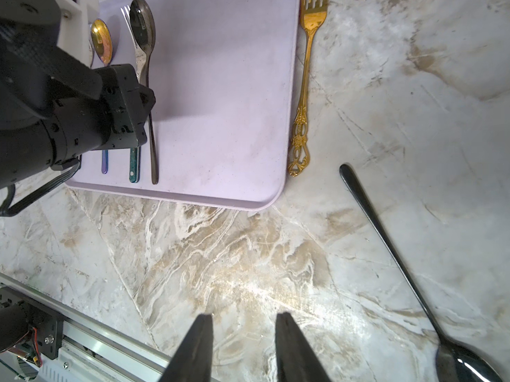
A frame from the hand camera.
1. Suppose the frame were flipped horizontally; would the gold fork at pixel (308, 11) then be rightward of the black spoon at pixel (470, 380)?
yes
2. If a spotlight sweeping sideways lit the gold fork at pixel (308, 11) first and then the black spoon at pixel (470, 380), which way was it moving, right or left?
right
